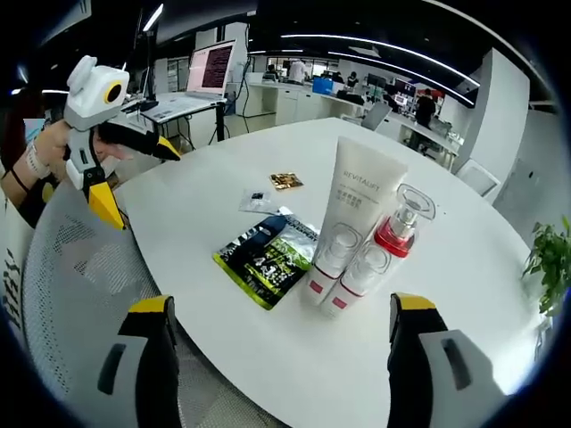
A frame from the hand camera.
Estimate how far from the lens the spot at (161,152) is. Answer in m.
Approx. 0.223 meters
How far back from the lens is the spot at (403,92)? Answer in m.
Approx. 3.246 meters
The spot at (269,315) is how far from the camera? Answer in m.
Approx. 0.206 meters
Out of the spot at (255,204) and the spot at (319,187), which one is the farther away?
The spot at (319,187)
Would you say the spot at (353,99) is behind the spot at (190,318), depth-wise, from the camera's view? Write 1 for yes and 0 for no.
1
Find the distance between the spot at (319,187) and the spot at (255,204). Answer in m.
Approx. 0.155 meters
